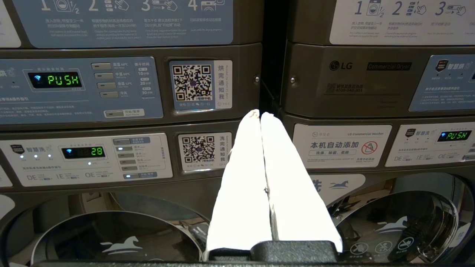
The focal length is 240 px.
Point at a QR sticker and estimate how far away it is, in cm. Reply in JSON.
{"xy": [192, 75], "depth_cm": 39.9}
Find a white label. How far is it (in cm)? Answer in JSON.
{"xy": [342, 145], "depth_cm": 49.2}
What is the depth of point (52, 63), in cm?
36.0
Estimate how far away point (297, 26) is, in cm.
39.5
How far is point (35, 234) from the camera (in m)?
0.567
